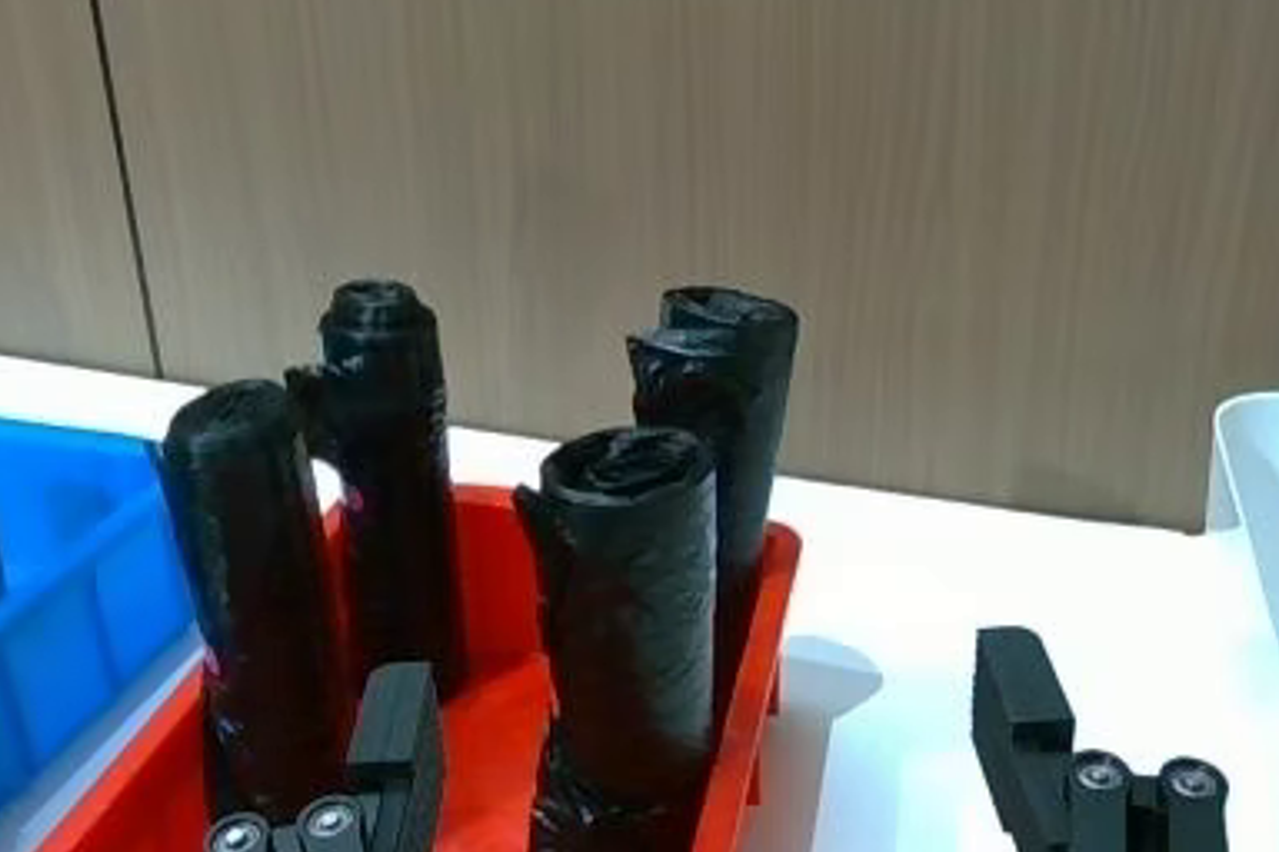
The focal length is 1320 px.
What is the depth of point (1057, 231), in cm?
57.9
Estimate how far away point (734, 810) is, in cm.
35.4
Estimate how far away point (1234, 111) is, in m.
0.538
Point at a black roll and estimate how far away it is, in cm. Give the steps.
Position in the image: (234, 464)
Endpoints: (198, 611), (323, 592)
Apparent span = √((323 − 198)² + (611 − 592)²) = 126 px
True span ≈ 3.5 cm
Distance = focal length × true span / apparent span = 1320 × 3.5 / 126 = 36.7 cm
